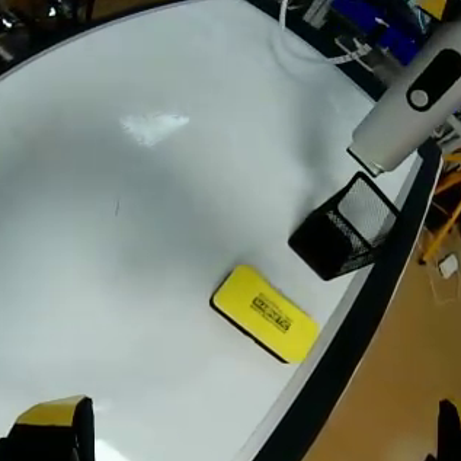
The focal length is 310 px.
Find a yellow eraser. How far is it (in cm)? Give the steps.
Pixel: (245, 300)
Edges: (224, 281), (308, 350)
Span in the image = √((308 − 224)² + (350 − 281)²) = 109 px
Physical span ≈ 11.0 cm
Depth = focal length × physical span / span in the image = 310 × 11.0 / 109 = 31.3 cm
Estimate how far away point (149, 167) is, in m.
0.312
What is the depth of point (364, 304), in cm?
38.4
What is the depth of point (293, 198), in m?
0.381
